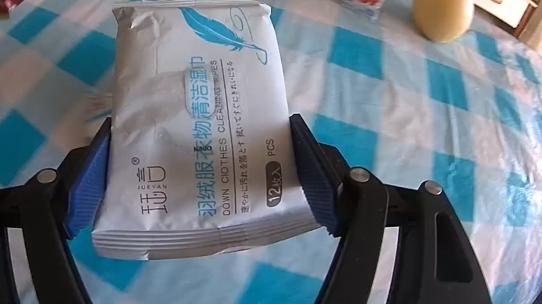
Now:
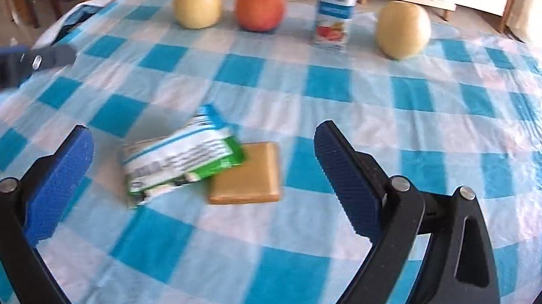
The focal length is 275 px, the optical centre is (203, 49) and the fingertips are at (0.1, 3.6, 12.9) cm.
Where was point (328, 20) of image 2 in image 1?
out of view
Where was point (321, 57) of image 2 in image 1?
[350, 20]
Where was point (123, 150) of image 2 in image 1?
[89, 103]
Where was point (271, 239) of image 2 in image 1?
[269, 253]
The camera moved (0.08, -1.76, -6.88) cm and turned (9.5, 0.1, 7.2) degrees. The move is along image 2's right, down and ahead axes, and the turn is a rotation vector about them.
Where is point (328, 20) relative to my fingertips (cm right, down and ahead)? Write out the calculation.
Same point in image 1: out of view, so can't triangulate
Depth by eye ≈ 32.9 cm
Right of the camera ≈ 16.2 cm
Down from the camera ≈ -3.8 cm
Offset = (right, down, depth) - fingertips = (16.2, -3.8, 32.9) - (0.1, 3.6, 12.9) = (16.1, -7.4, 20.0) cm
Between the fingers? no
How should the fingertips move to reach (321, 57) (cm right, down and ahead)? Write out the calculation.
Same point in image 1: (350, 20)
Lens distortion: too large to triangulate
Depth by eye ≈ 34.0 cm
Right of the camera ≈ 15.6 cm
Down from the camera ≈ 1.1 cm
Offset = (right, down, depth) - fingertips = (15.6, 1.1, 34.0) - (0.1, 3.6, 12.9) = (15.5, -2.5, 21.1) cm
Between the fingers? no
